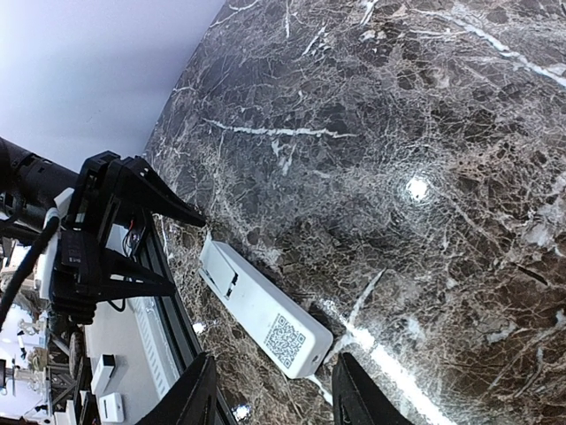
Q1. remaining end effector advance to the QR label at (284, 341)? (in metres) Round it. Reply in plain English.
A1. Measured along the approach axis, the fingertips are short of the QR label at (284, 341) by 0.06 metres.

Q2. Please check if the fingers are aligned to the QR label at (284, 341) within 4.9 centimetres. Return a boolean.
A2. false

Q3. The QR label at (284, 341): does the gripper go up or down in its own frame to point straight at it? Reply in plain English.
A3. To aim directly at the QR label at (284, 341), the end effector must shift, in its own frame, down.

